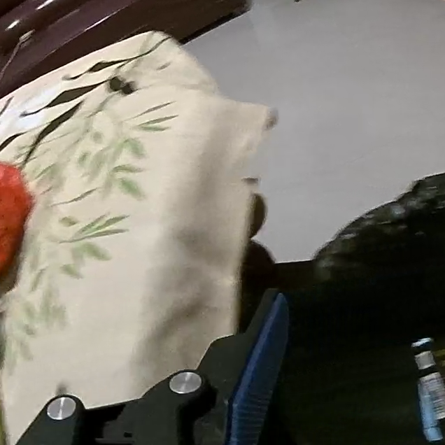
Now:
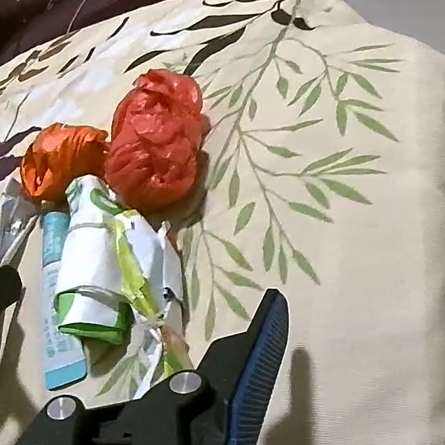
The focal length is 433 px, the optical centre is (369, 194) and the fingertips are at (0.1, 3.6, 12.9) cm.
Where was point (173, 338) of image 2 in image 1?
out of view
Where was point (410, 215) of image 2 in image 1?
[138, 266]
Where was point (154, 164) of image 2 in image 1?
out of view
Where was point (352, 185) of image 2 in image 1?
[102, 244]
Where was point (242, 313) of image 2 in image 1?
[26, 358]
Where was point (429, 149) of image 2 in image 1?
[171, 201]
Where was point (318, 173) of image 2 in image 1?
[83, 237]
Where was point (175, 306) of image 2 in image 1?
out of view
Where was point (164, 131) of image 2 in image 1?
out of view
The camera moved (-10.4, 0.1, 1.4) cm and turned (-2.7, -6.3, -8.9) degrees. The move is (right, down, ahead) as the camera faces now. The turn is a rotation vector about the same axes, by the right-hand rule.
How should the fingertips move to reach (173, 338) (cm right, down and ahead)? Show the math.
Match in image 1: out of view, so can't triangulate
Depth by eye ≈ 13.3 cm
Right of the camera ≈ -6.8 cm
Down from the camera ≈ 5.0 cm
From the fingertips = (right, down, depth) − fingertips = (-6.8, 5.0, 13.3) − (0.1, 3.6, 12.9) = (-6.9, 1.4, 0.4) cm
If I closed now, would that point be between the fingertips? no
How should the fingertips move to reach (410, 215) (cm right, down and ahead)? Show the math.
Match in image 1: (138, 266)
Lens distortion: too large to triangulate
Depth by eye ≈ 16.9 cm
Right of the camera = (x − centre x) × depth ÷ focal length = (410 − 369) × 16.9 ÷ 433 = 1.6 cm
Down from the camera = (y − centre y) × depth ÷ focal length = (215 − 194) × 16.9 ÷ 433 = 0.8 cm
From the fingertips = (right, down, depth) − fingertips = (1.6, 0.8, 16.9) − (0.1, 3.6, 12.9) = (1.5, -2.8, 4.0) cm
If I closed now, would that point be between the fingertips? no
